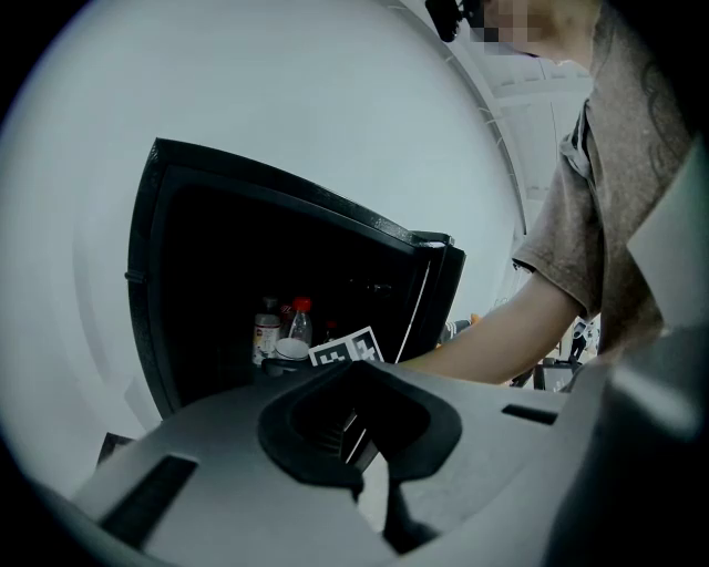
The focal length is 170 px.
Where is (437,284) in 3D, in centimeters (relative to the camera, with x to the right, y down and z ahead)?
(13.4, 0.3, 25.7)

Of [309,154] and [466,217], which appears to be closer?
[309,154]

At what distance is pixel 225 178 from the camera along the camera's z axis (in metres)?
0.10

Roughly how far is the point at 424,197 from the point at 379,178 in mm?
310

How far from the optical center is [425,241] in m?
0.27

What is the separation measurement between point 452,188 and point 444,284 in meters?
0.99

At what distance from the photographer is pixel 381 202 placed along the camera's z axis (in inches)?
25.26

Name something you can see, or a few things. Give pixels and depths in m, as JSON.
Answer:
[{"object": "open fridge", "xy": [222, 277], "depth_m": 0.334}]

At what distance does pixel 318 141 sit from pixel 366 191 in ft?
0.81

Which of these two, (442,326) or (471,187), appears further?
(471,187)

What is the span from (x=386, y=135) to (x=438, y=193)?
1.454 ft

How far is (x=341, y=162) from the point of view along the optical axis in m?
0.51

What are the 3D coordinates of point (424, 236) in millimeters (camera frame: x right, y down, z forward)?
(116, -76, 260)

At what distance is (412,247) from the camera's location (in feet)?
0.83

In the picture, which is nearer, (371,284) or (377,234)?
(377,234)

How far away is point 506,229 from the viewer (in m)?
1.89

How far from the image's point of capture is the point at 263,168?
0.12 metres

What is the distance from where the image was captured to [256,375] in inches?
13.86
